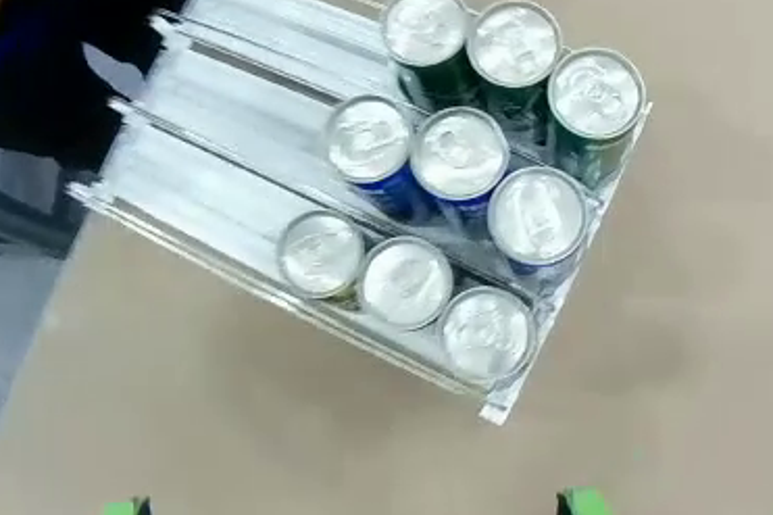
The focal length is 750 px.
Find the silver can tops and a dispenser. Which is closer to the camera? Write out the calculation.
Silver can tops: pixel (459, 155), depth: about 39.3 cm
Dispenser: pixel (221, 113), depth: about 58.2 cm
Compare the depths: 39.3 < 58.2
Closer: silver can tops
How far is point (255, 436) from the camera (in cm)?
55.5
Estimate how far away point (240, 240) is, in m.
0.566
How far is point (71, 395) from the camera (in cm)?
59.8
